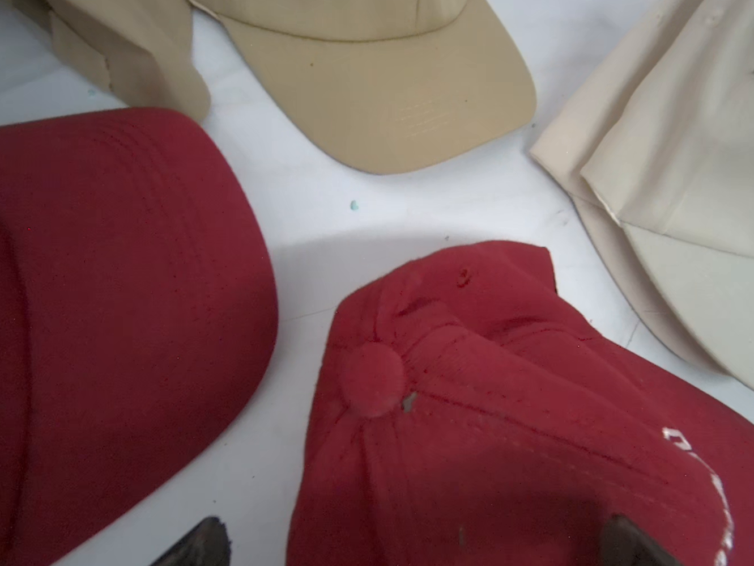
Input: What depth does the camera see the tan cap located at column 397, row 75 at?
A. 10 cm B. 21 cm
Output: B
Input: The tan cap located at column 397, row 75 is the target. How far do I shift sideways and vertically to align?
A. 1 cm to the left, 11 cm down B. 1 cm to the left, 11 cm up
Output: B
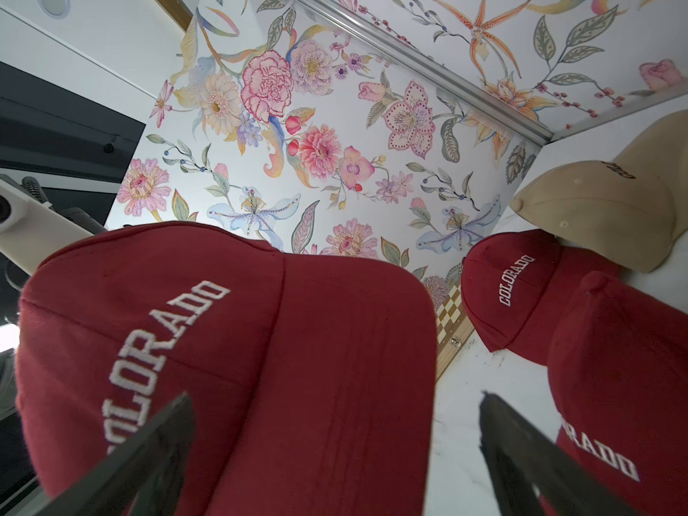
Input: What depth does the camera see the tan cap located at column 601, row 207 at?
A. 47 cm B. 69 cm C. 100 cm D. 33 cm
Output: D
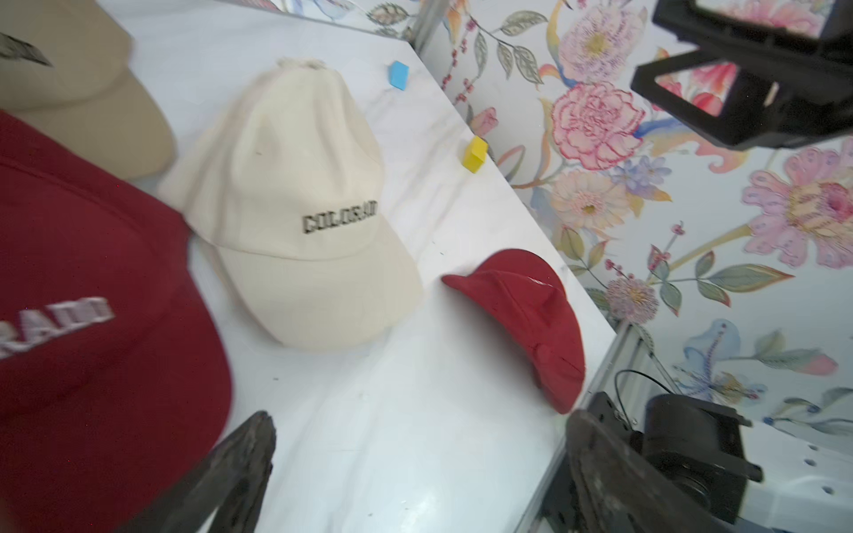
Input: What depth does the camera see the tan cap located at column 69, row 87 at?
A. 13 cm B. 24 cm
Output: B
